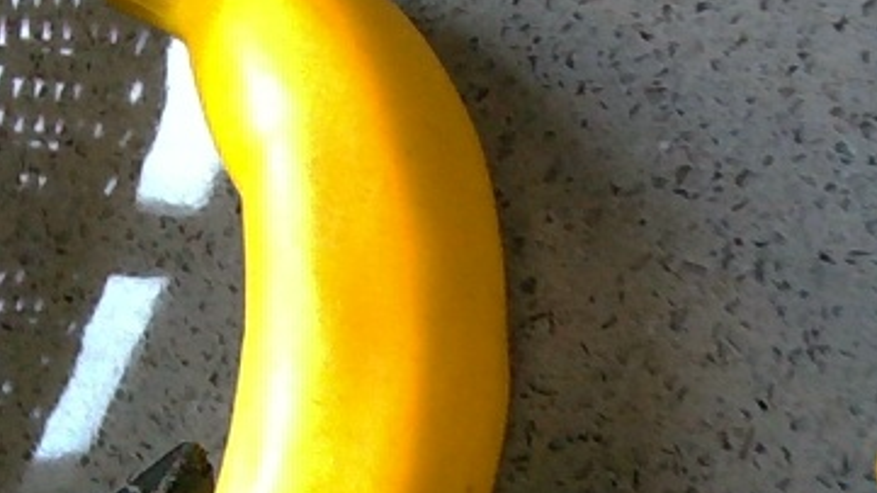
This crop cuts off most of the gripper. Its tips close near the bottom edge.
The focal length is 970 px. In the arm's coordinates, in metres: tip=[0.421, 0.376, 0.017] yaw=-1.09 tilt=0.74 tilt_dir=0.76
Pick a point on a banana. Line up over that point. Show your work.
Banana: at (370, 406)
Going straight down, the gripper lands at: (664, 461)
Gap right in the picture ≈ -0.034 m
Gap up in the picture ≈ 0.008 m
Picture right, in the arm's axes = (cos(yaw), sin(yaw)) = (cos(-1.09), sin(-1.09)) = (0.462, -0.887)
Picture up, in the arm's axes = (-sin(yaw), cos(yaw)) = (0.887, 0.462)
Move = gap right * picture right + gap up * picture up = -0.034 * (0.462, -0.887) + 0.008 * (0.887, 0.462) = (-0.009, 0.034) m
New position = tip + move = (0.421, 0.376) + (-0.009, 0.034) = (0.412, 0.410) m
Length of the move = sqrt((-0.009)^2 + 0.034^2) = 0.035 m
Already lined up (within 0.02 m)? 0.035 >= 0.02, so no
